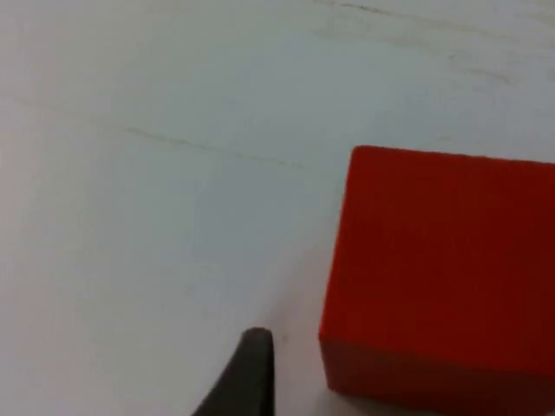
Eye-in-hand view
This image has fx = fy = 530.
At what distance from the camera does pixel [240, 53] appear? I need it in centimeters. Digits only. 21.2
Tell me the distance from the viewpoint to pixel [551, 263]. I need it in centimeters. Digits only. 10.0
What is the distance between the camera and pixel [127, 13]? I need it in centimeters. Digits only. 23.3
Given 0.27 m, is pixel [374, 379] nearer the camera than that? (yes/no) yes
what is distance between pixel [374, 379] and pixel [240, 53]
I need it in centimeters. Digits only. 14.4
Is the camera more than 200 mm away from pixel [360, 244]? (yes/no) no
